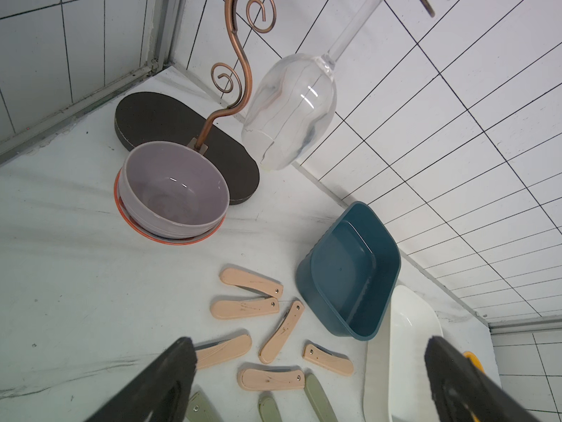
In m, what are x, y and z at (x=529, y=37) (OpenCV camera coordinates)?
(0.344, -0.225, 0.297)

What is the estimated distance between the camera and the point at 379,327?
376 millimetres

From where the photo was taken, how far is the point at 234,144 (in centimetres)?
43.5

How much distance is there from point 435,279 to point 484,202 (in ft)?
0.989

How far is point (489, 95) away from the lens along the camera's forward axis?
353mm

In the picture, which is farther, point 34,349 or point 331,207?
point 331,207

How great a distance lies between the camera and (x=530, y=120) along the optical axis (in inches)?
13.90

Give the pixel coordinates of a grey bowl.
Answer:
(173, 190)

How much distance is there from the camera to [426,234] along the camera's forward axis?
1.902ft

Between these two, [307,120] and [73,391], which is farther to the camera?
[73,391]

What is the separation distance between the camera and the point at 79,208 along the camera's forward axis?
0.297 m

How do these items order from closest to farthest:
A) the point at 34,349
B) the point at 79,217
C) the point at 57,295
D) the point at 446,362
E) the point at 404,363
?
the point at 446,362 < the point at 34,349 < the point at 57,295 < the point at 79,217 < the point at 404,363

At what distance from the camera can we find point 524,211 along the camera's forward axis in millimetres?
454

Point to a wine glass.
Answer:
(291,108)

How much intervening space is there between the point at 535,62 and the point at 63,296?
2.131 ft

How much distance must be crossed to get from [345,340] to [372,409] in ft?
0.317

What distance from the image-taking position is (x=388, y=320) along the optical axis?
405mm

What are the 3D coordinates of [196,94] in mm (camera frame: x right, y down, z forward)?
(-154, -203, 464)

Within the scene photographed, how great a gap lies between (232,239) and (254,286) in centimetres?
7.6
